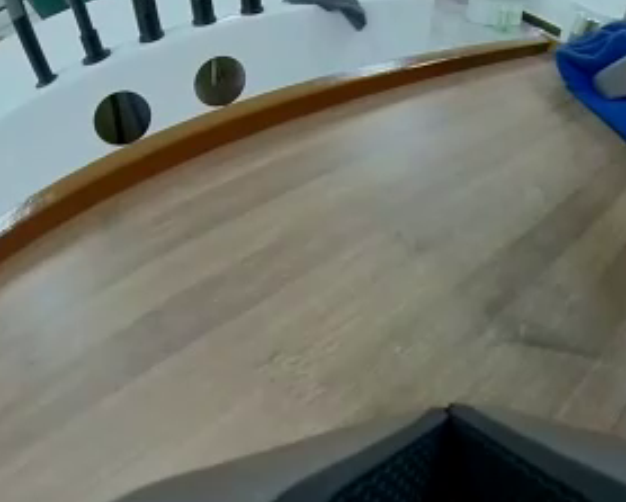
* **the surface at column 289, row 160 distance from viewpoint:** 0.176 meters
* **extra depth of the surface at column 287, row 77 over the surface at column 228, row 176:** 0.589 meters
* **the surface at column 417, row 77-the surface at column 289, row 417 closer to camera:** The surface at column 289, row 417
